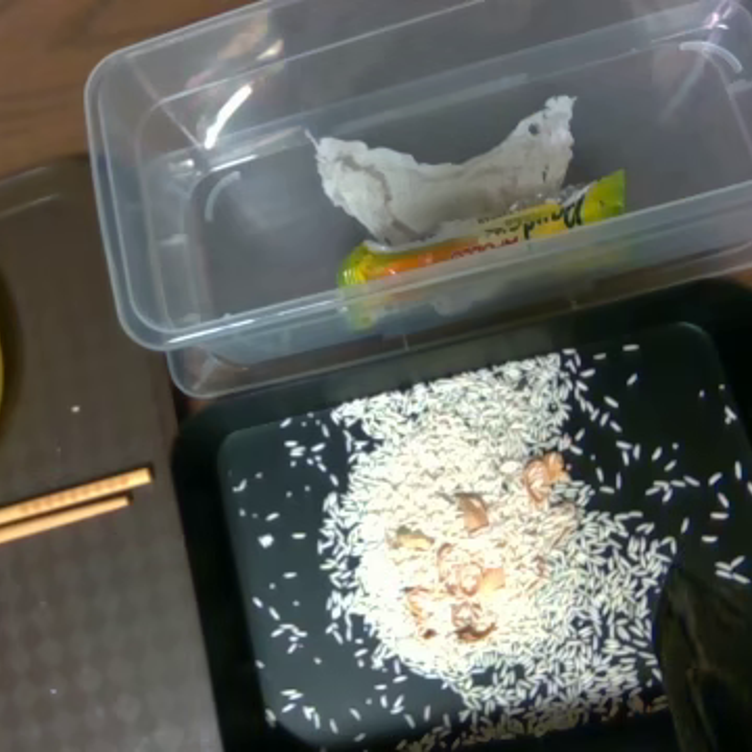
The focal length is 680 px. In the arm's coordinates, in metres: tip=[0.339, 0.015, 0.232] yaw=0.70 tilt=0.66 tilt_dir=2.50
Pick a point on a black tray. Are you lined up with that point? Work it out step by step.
Black tray: pixel (719, 314)
Where the gripper would land if lowered vertically: (397, 548)
Gap right in the picture ~ 0.150 m
Gap up in the picture ~ 0.107 m
Picture right, in the arm's axes = (cos(yaw), sin(yaw)) = (cos(0.70), sin(0.70)) = (0.765, 0.644)
Picture up, in the arm's axes = (-sin(yaw), cos(yaw)) = (-0.644, 0.765)
Move = gap right * picture right + gap up * picture up = 0.150 * (0.765, 0.644) + 0.107 * (-0.644, 0.765) = (0.046, 0.178) m
Target = tip + move = (0.339, 0.015) + (0.046, 0.178) = (0.385, 0.193) m
Distance to move = sqrt(0.046**2 + 0.178**2) = 0.184 m
Lined up (within 0.02 m)? 0.184 >= 0.02, so no
